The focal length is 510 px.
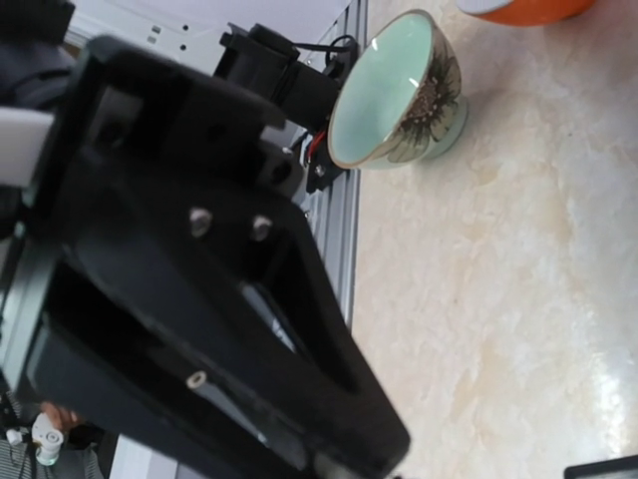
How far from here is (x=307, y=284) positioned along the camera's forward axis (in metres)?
0.13

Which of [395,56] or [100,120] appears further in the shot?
[395,56]

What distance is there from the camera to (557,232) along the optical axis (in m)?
0.24

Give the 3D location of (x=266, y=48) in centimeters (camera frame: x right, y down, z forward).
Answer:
(-4.5, -18.3, 46.9)

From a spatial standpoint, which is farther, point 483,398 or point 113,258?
point 483,398

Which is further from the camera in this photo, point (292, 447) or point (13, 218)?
point (13, 218)

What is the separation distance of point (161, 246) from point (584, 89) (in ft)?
0.82

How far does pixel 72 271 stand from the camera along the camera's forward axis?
0.355 feet

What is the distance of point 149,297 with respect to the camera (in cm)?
9.5

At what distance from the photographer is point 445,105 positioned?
1.001 ft

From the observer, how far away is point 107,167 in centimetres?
9.9

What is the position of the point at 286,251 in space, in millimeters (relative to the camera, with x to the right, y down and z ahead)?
(-7, 3, 134)

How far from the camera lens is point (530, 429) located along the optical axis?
0.697 ft

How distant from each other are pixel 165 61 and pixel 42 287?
0.06 meters

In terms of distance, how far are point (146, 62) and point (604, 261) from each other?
20.3cm

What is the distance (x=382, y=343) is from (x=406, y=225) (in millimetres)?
87

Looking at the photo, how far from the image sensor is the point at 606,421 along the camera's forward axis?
182 millimetres

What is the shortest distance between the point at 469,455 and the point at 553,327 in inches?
3.02

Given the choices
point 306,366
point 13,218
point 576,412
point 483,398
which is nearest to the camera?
point 306,366

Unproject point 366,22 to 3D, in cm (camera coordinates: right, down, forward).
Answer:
(6.4, -26.7, 59.6)

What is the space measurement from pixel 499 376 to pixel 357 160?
16.7 cm

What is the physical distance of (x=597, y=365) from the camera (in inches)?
7.69

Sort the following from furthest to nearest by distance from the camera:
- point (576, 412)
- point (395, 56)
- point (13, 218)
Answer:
point (395, 56)
point (576, 412)
point (13, 218)
